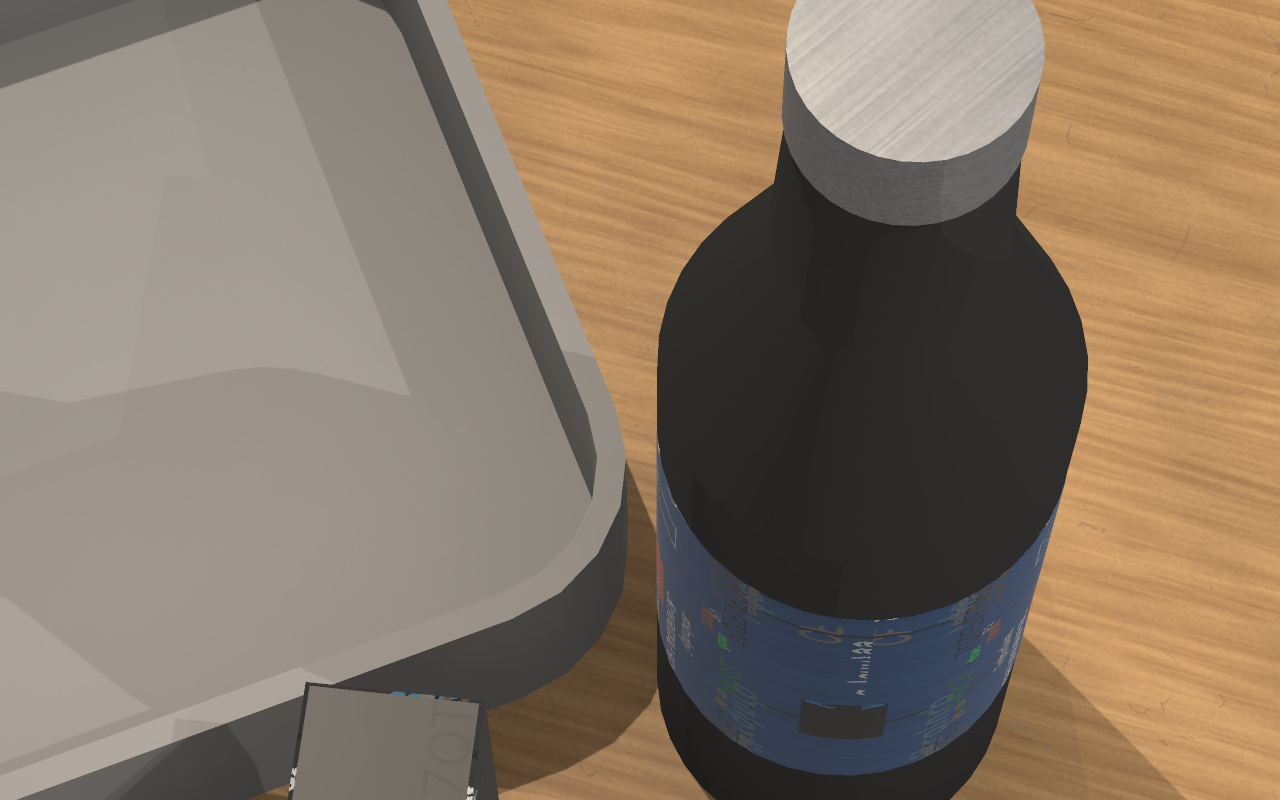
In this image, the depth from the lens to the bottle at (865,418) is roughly 0.48 m.
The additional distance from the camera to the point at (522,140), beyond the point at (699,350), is 0.18 m.
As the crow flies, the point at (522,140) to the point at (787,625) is 0.17 m.
